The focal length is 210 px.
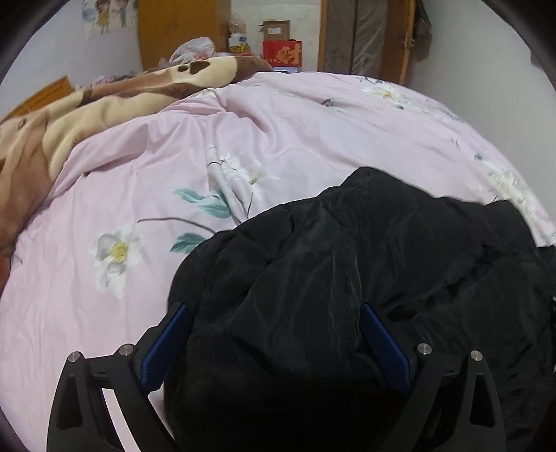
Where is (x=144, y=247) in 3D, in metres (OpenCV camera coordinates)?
(-0.123, 0.003, 0.173)

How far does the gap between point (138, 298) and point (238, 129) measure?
297 mm

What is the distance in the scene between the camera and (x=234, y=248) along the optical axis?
0.135 meters

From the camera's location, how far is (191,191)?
0.744 ft

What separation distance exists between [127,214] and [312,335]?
26.1 cm

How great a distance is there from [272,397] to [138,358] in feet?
0.193

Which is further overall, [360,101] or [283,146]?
[360,101]

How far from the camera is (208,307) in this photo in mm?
112

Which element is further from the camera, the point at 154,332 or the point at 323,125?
the point at 323,125

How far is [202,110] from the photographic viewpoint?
1.406 ft

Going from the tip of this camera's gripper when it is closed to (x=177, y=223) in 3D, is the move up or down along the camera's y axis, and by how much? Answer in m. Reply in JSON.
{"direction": "up", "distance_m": 0.054}

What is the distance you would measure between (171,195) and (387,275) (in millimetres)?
221

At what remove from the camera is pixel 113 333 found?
0.142 meters

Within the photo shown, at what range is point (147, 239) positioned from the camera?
177mm

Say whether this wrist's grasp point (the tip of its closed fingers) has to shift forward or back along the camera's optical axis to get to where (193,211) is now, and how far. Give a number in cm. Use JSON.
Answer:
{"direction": "forward", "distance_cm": 7.4}

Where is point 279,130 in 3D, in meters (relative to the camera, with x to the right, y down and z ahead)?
(0.006, -0.183, 0.316)

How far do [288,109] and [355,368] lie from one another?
0.403 metres

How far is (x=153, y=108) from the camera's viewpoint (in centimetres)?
43.1

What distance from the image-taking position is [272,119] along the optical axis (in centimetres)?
33.2

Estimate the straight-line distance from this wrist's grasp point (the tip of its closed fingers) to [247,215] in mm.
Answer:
107

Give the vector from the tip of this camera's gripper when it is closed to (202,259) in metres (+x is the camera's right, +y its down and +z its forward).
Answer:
(-0.047, -0.025, 0.002)

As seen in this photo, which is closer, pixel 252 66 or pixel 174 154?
pixel 174 154

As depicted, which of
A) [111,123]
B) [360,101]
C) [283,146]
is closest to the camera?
[283,146]

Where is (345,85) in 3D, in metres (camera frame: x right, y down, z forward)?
(0.249, -0.562, 0.582)

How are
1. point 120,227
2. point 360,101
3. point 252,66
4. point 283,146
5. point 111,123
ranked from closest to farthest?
point 120,227 → point 283,146 → point 111,123 → point 360,101 → point 252,66

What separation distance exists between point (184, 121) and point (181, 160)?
110 millimetres

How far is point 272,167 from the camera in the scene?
0.258 metres
